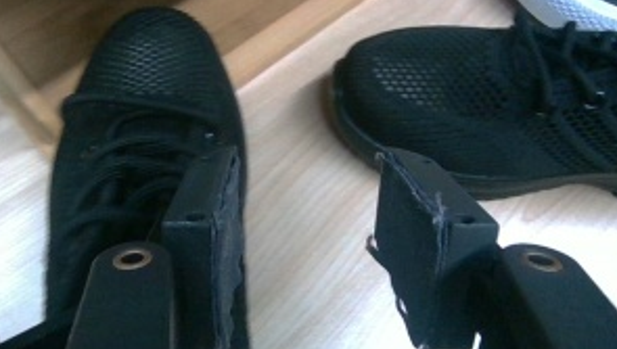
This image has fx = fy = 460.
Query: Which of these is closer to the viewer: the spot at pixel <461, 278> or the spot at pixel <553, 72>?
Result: I'd say the spot at pixel <461, 278>.
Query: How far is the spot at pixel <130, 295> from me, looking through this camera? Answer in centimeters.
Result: That's 6.3 centimetres.
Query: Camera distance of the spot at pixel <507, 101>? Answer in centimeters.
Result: Maybe 22.7 centimetres.
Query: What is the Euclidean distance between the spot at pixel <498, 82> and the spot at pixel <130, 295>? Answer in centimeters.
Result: 21.2 centimetres
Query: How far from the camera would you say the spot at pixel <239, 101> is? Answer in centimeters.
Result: Roughly 28.4 centimetres.
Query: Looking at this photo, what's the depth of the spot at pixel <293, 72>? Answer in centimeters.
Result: I'd say 29.6 centimetres.
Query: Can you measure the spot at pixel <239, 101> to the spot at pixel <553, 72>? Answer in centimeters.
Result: Roughly 16.9 centimetres in a straight line.
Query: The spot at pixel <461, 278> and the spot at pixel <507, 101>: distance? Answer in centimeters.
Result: Approximately 17.1 centimetres.
